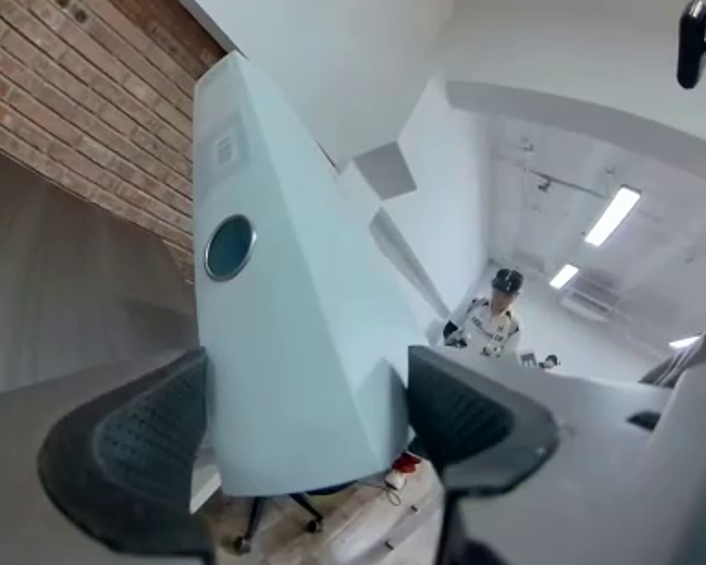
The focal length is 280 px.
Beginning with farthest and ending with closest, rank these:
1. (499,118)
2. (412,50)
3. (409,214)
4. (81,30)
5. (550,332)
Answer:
(550,332)
(499,118)
(409,214)
(412,50)
(81,30)

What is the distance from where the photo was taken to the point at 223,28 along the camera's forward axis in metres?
0.53

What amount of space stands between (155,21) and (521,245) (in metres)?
5.46

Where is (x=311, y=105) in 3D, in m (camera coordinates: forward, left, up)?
(0.921, 0.147, 0.680)

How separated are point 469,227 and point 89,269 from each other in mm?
3693

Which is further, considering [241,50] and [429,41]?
[429,41]

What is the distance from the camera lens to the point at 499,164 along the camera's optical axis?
9.917ft

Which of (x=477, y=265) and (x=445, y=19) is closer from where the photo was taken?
(x=445, y=19)

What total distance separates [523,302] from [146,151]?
5.89 m

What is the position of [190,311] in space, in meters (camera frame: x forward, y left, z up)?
(0.618, 0.390, -0.087)

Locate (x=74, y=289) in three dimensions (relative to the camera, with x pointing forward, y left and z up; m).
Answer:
(0.349, 0.474, -0.043)

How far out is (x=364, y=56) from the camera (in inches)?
38.02

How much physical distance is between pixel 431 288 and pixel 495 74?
256.1cm

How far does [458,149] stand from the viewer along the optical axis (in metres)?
2.12

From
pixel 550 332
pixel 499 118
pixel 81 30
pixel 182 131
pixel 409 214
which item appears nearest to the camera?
pixel 81 30

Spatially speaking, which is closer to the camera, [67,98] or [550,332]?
[67,98]

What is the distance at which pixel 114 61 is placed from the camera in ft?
1.49

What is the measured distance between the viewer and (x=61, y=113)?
0.42 meters

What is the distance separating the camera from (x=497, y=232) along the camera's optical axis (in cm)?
473.0

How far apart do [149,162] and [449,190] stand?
2.27 m

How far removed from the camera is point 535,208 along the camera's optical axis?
3.38 m

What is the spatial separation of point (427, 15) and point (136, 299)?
1.88m

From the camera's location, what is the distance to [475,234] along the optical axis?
12.672 ft
